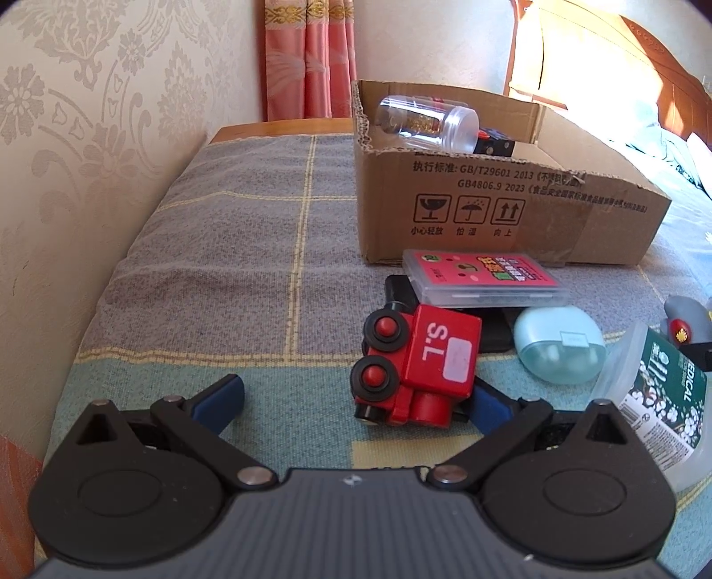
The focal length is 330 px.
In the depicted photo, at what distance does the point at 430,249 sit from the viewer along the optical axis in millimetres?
199

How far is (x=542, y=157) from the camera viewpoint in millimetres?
332

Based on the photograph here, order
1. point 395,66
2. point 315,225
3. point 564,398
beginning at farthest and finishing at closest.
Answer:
point 395,66 → point 315,225 → point 564,398

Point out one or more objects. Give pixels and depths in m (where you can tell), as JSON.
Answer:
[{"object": "dark cube", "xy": [495, 142], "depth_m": 0.280}, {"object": "clear jar", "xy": [427, 122]}, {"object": "mint earbud case", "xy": [557, 350], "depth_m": 0.142}, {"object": "cardboard box", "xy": [489, 200], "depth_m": 0.172}, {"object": "pink card case", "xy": [485, 276], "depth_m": 0.167}, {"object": "cotton-swab tub", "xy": [658, 401]}]

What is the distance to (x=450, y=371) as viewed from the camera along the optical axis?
0.412 feet

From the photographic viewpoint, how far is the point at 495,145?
0.282 meters

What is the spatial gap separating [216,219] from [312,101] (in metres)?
0.693

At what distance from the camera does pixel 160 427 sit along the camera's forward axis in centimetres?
7.8

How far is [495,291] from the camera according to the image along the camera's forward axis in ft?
0.513

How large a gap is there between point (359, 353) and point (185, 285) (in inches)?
4.50

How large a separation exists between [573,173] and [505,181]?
4.9 cm

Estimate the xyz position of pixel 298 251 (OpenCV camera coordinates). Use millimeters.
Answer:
(-35, -32, 217)

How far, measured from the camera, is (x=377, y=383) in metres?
0.125

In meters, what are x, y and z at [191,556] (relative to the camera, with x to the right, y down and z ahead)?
(-0.025, 0.040, 0.035)

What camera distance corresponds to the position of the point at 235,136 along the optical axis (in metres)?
0.376

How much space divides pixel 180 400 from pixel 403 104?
301 mm

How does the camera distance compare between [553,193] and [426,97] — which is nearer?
[553,193]

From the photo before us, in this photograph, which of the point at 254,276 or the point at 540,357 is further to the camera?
the point at 254,276
